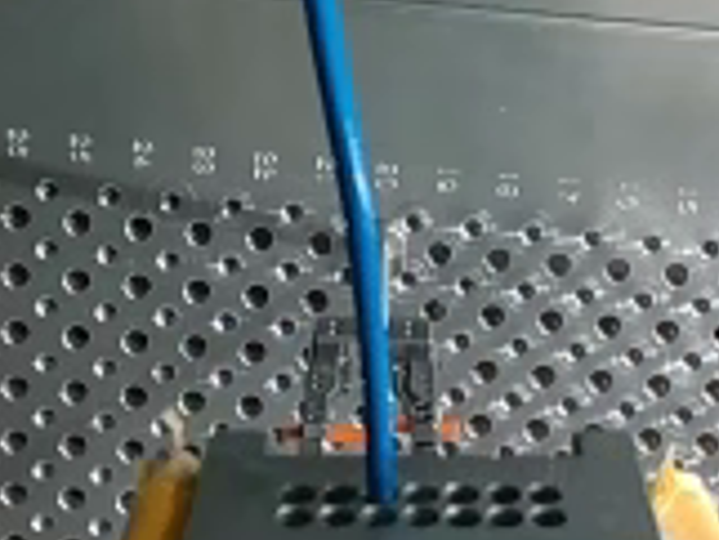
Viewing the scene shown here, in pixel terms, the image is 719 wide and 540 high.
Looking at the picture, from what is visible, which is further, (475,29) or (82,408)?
(82,408)

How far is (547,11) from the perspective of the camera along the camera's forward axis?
1.399 feet

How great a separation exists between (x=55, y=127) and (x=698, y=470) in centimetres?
24.7

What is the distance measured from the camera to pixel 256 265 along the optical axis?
17.66 inches

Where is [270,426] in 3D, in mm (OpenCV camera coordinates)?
(-31, 54, 465)

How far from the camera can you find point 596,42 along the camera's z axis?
16.82 inches

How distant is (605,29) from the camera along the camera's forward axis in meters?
0.426

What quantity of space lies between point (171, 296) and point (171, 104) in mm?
64

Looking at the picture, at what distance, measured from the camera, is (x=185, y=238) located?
0.447 meters

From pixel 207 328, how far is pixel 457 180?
0.098m

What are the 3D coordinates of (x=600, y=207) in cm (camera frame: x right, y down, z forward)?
(8.0, -2.1, 44.1)

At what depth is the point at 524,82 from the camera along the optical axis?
43.1cm

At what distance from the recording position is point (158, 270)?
450mm

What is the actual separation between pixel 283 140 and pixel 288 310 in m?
0.057

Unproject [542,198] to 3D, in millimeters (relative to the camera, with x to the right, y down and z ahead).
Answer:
(60, -24, 441)

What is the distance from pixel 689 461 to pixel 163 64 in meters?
0.225

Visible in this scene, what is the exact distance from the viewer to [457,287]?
451mm

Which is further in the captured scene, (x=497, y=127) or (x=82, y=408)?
(x=82, y=408)

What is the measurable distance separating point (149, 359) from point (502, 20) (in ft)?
0.534

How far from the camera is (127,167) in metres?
0.441
